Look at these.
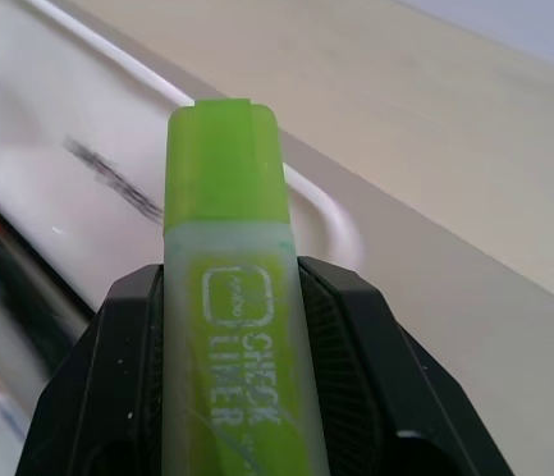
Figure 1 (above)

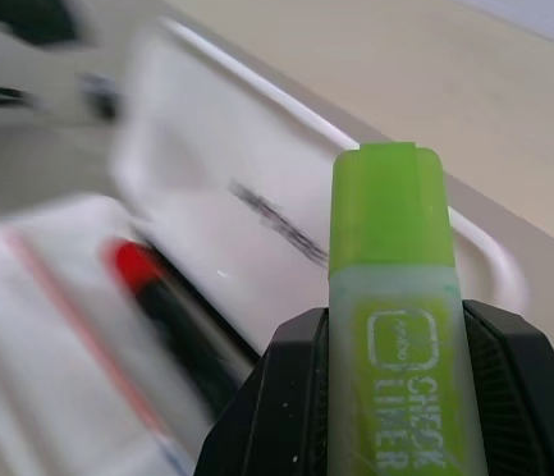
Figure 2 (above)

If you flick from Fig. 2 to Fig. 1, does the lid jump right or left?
left

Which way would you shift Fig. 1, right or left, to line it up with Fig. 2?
right

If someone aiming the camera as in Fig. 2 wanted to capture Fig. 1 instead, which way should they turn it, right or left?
right

